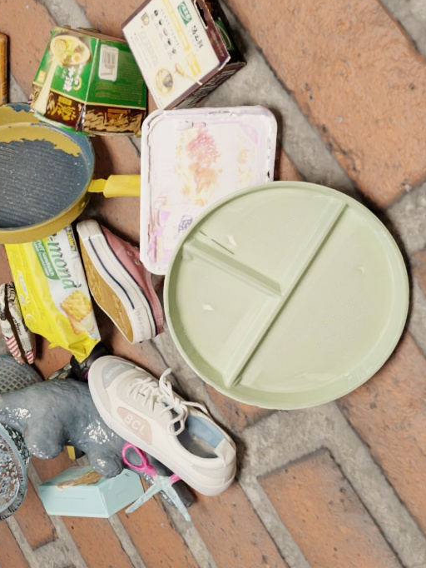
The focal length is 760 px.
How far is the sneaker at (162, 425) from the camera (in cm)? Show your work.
Edges: (90, 365), (237, 469)
True span parallel to the image plane ≈ 22.6 cm
Apparent span = √((237 - 90)² + (469 - 365)²) = 180 px
Depth = focal length × true span / apparent span = 760 × 22.6 / 180 = 95.4 cm
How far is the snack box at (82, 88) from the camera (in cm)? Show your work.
Edges: (31, 93), (147, 93)
True span parallel to the image plane ≈ 13.4 cm
Apparent span = 147 - 31 = 116 px
Depth = focal length × true span / apparent span = 760 × 13.4 / 116 = 87.8 cm
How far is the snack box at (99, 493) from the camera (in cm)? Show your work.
Edges: (37, 487), (143, 493)
True span parallel to the image plane ≈ 16.0 cm
Apparent span = √((143 - 37)² + (493 - 487)²) = 106 px
Depth = focal length × true span / apparent span = 760 × 16.0 / 106 = 114.7 cm
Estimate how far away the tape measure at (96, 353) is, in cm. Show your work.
Edges: (103, 342), (70, 377)
True span parallel to the image plane ≈ 6.7 cm
Apparent span = √((103 - 70)² + (377 - 342)²) = 48 px
Depth = focal length × true span / apparent span = 760 × 6.7 / 48 = 106.1 cm
